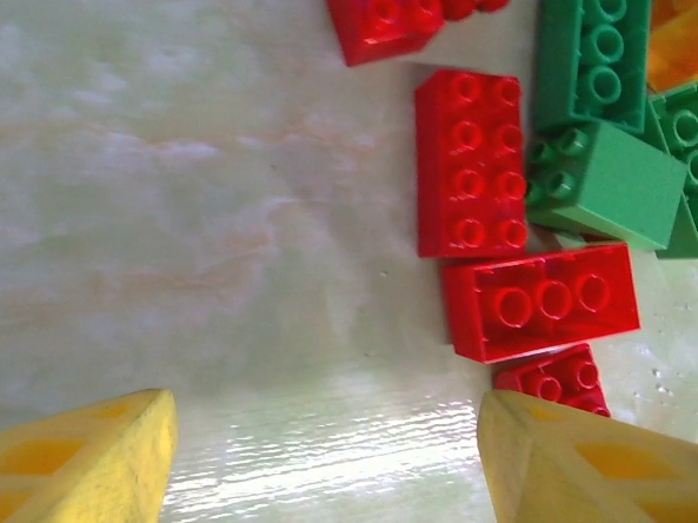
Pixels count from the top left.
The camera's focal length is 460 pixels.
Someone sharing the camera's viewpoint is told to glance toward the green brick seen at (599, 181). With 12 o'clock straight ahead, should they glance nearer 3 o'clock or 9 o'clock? 3 o'clock.
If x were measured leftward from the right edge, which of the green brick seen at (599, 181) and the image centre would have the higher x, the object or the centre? The centre.
